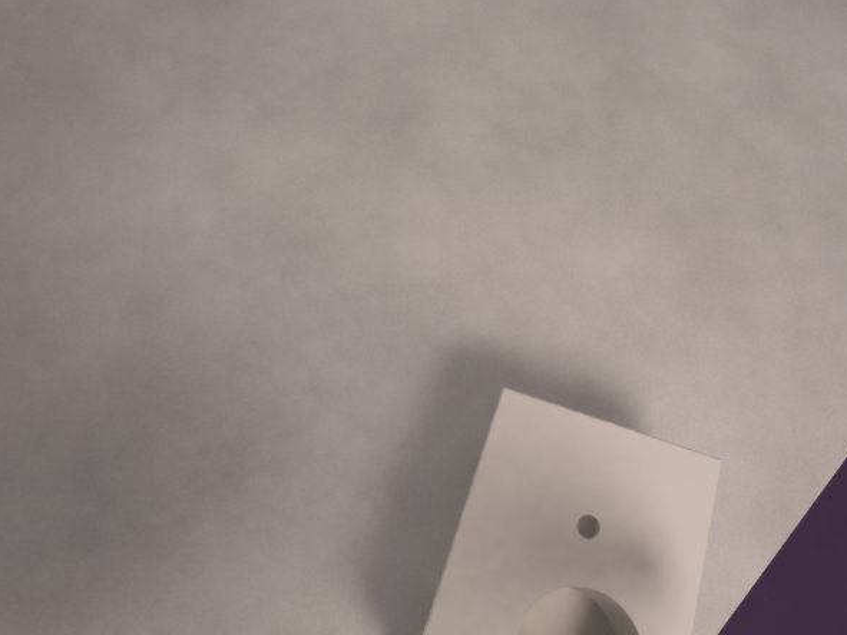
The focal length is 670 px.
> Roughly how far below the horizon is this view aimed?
68 degrees
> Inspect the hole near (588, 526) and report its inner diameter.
5 millimetres
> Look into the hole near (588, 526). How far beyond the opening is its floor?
5 millimetres
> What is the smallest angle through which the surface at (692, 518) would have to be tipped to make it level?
0 degrees
